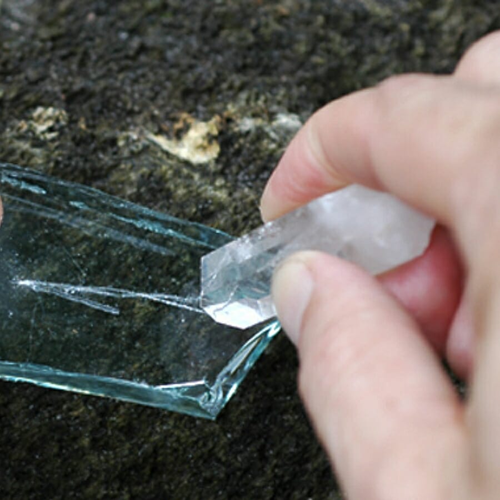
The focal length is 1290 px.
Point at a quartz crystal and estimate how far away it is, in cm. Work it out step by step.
Pixel: (309, 228)
Edge pixels: (201, 290), (414, 210)
Apparent size = sqrt((414 - 201)**2 + (290 - 210)**2) = 228 px
Physical size ~ 3.7 cm
Distance from the camera = focal length * physical size / apparent size = 1290 * 3.7 / 228 = 20.9 cm
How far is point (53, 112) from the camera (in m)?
0.26
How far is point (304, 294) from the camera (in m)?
0.19
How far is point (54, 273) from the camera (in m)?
0.24
